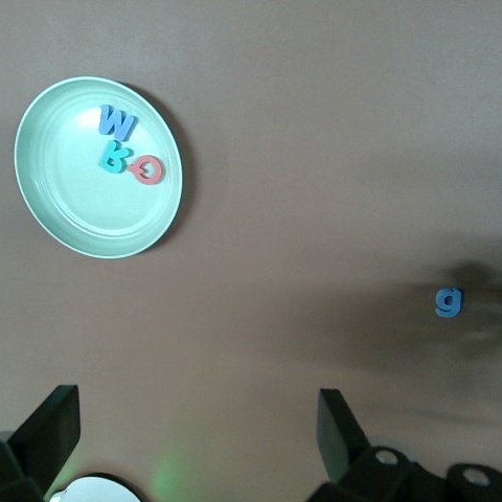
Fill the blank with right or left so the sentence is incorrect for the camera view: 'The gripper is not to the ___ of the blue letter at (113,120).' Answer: Right.
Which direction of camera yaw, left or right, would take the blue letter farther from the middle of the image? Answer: Right.
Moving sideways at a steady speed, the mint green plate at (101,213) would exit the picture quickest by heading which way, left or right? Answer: Left.
